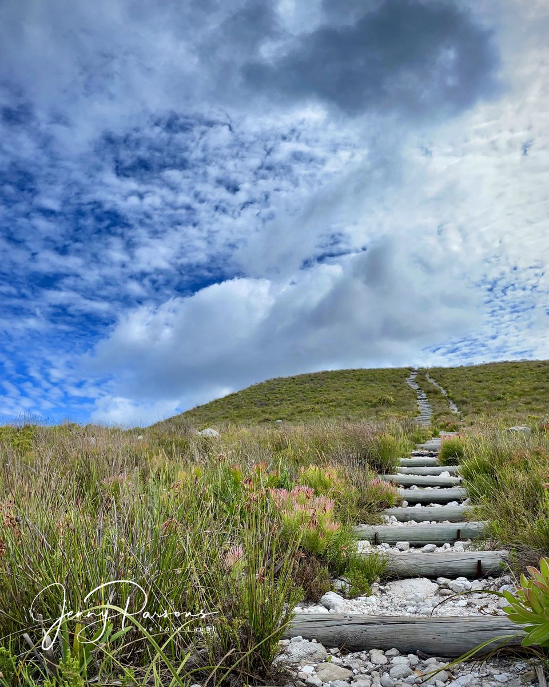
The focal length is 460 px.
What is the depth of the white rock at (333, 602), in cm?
368.4
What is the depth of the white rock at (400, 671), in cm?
260.7
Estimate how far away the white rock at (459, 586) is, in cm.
404.7
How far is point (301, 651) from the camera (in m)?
2.84
